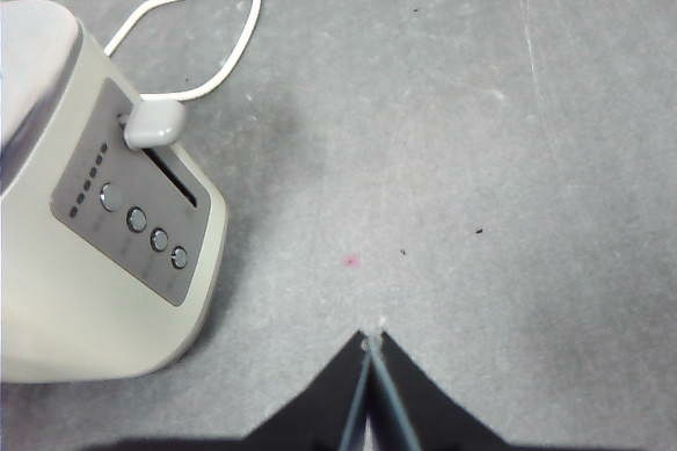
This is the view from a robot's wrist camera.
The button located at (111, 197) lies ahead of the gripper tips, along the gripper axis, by 0.13m.
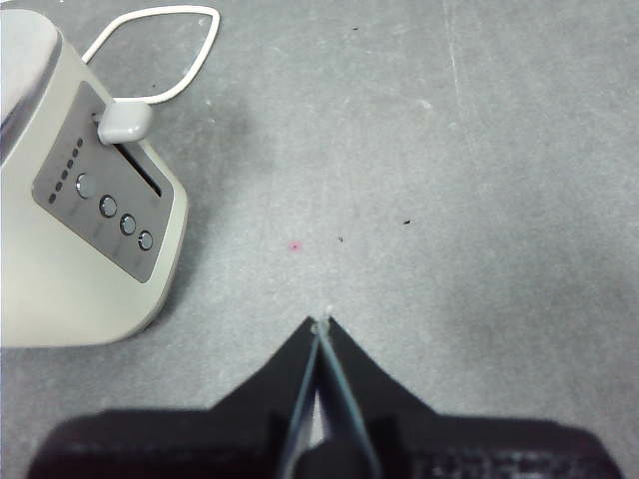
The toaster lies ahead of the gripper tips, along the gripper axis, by 0.13m.
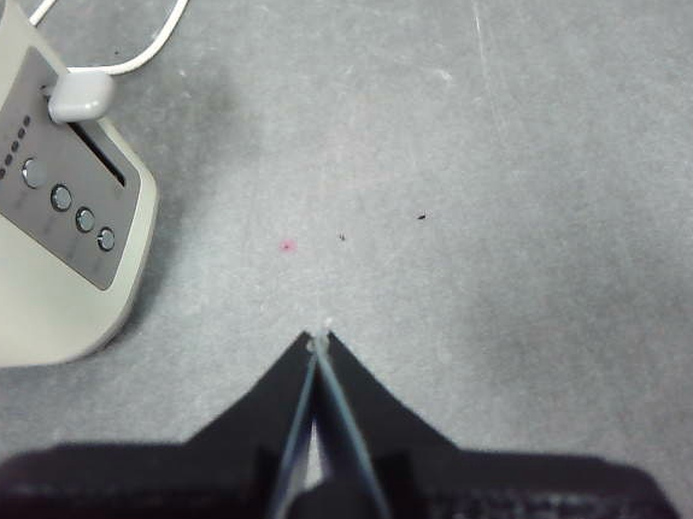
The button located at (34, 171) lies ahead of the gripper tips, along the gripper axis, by 0.13m.
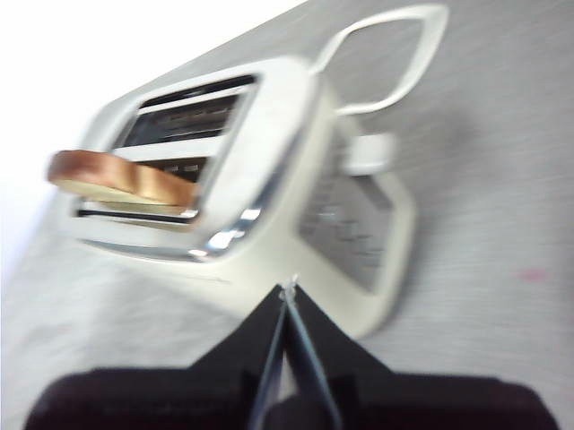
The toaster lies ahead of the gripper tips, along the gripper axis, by 0.10m.
